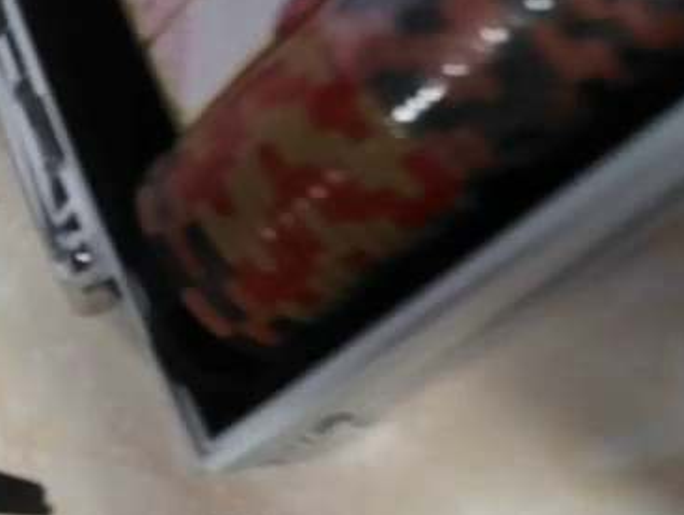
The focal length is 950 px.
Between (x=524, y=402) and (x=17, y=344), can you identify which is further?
(x=17, y=344)

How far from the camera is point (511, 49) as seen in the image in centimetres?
11.8

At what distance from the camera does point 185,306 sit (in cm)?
15.5

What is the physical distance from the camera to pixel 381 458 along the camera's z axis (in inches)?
6.78

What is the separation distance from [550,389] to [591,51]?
0.200 ft

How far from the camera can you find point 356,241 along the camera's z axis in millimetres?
136

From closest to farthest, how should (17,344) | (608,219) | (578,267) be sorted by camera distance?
(608,219)
(578,267)
(17,344)

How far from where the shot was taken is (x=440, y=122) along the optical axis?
0.12m

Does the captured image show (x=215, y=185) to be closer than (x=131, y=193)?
Yes

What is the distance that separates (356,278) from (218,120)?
32mm

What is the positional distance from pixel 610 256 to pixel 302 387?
5.2 cm

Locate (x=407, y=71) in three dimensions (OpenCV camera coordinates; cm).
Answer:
(0.9, -2.4, 12.3)

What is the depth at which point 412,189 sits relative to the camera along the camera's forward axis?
13.0cm

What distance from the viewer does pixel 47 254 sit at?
22.6 cm

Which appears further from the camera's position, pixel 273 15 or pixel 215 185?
pixel 273 15

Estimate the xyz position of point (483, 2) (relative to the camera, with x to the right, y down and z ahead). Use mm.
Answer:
(18, -32, 117)

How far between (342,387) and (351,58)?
0.156 ft

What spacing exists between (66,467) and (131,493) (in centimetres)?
2.4

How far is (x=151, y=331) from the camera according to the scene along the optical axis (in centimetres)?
15.6

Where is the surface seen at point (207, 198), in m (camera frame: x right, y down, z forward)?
(-0.020, -0.009, 0.140)

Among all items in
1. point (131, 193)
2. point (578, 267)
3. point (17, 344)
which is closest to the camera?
point (578, 267)

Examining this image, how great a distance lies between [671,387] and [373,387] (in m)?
0.05

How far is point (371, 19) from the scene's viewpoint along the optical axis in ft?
0.41
